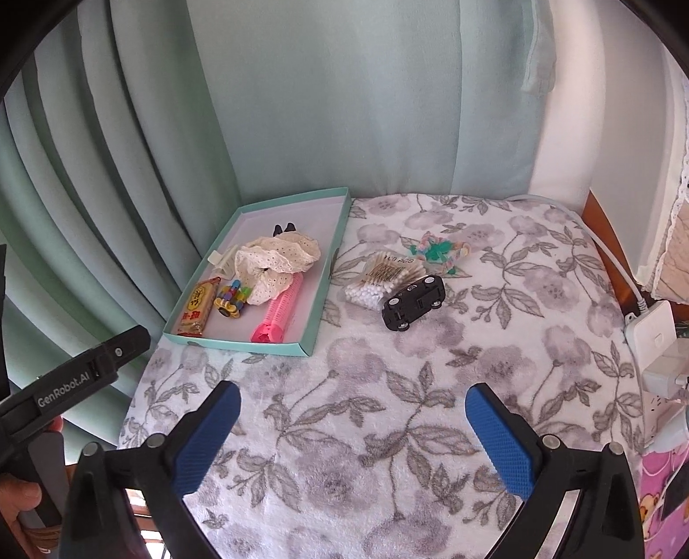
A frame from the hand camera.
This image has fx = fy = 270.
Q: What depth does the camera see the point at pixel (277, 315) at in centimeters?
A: It's 29.3 cm away.
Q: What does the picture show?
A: A gripper with two blue-padded jaws faces a floral-covered surface holding a shallow box of small items, a toy car and a bag of cotton swabs, with curtains behind.
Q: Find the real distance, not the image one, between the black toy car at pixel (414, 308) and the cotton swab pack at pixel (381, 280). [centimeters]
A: ~4.5 cm
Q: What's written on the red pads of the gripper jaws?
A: The gripper's pads are blue, not red, and no writing is visible on them.
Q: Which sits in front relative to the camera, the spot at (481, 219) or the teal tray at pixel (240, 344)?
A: The teal tray at pixel (240, 344).
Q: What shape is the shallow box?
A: Rectangular
